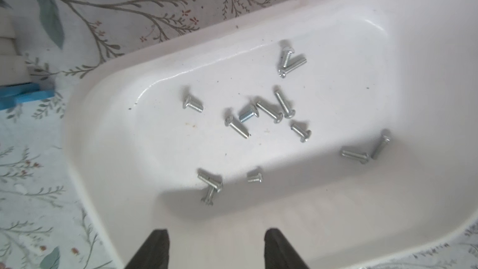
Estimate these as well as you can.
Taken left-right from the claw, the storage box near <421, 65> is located 144 mm to the right.
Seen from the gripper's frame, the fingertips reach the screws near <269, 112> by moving 39 mm to the right, 18 mm up and 92 mm forward.
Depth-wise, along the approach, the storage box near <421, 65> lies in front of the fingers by 89 mm.
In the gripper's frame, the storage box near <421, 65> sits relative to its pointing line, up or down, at 54 mm up.
